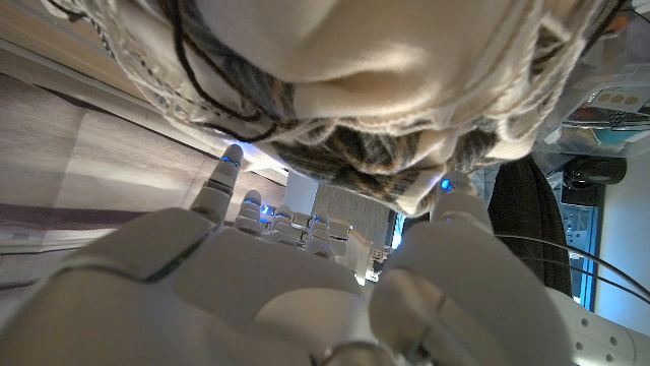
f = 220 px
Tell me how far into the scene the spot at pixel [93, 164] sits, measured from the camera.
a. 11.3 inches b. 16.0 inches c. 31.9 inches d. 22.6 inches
b
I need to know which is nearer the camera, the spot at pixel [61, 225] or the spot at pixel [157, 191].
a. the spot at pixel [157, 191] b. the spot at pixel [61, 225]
b
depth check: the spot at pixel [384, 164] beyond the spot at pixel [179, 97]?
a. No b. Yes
a
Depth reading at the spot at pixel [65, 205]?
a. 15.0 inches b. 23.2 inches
a
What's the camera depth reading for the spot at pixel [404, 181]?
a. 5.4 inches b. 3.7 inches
a
